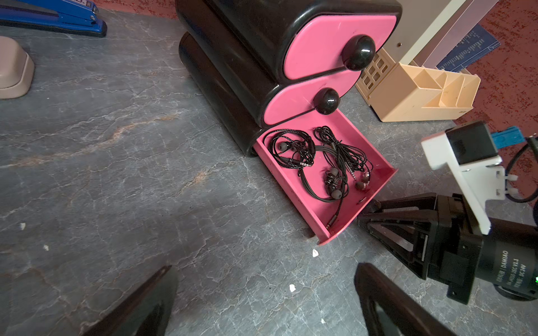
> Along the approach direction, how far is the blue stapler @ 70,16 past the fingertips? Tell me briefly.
28.1 cm more.
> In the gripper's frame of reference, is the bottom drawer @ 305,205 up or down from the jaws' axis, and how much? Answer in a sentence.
It's 4.8 cm down in the gripper's frame.
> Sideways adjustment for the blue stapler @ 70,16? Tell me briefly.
29.2 cm to the left, more or less.
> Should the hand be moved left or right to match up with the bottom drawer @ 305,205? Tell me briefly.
Easy: right.
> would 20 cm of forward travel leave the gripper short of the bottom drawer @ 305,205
no
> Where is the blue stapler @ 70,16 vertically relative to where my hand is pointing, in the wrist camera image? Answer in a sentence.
The blue stapler @ 70,16 is 14.7 cm up.
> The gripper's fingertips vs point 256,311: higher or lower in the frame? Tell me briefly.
In the frame, the gripper's fingertips appear higher than point 256,311.
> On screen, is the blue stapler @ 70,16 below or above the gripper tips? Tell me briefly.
The blue stapler @ 70,16 appears above the gripper tips in the image.
